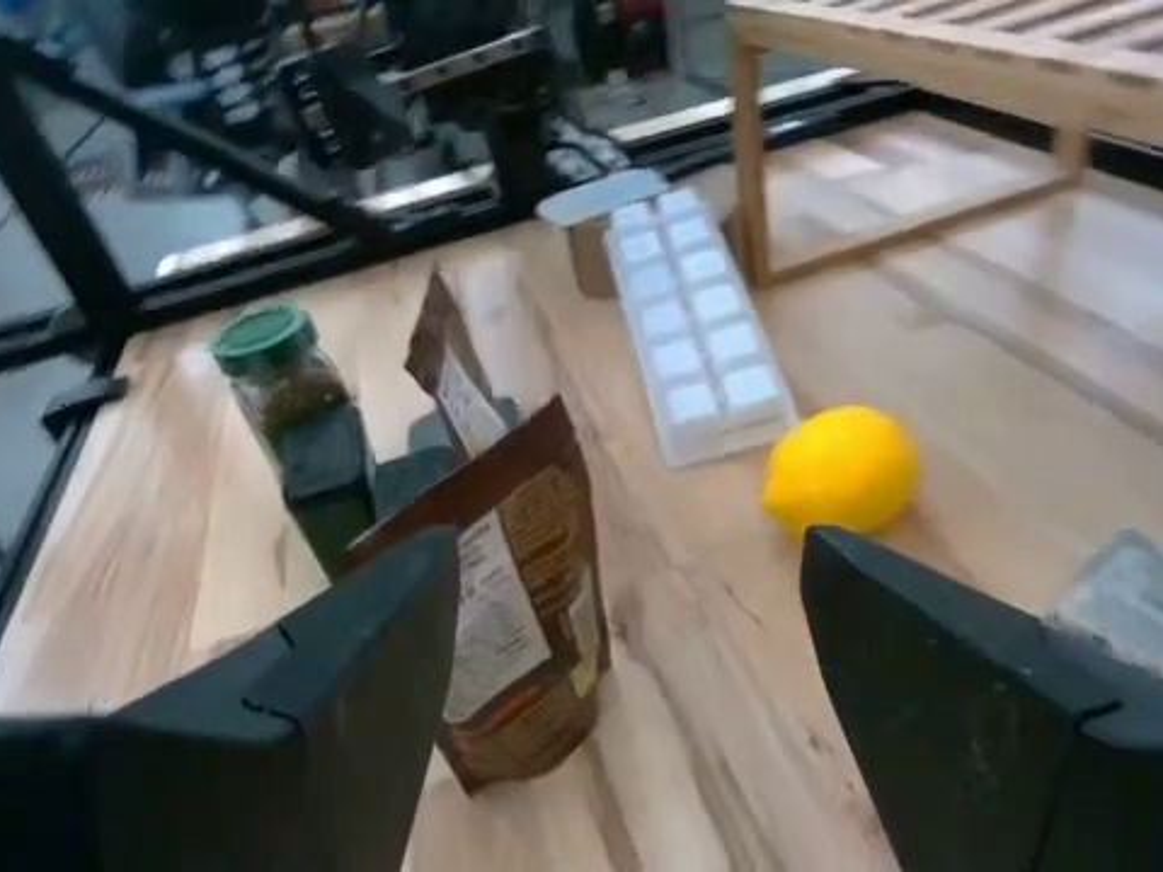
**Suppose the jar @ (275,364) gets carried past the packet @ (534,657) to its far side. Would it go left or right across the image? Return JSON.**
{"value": "right"}

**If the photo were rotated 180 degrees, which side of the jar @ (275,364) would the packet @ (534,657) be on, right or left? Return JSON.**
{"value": "left"}

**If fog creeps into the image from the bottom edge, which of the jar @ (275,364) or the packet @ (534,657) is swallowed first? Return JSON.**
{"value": "the packet"}

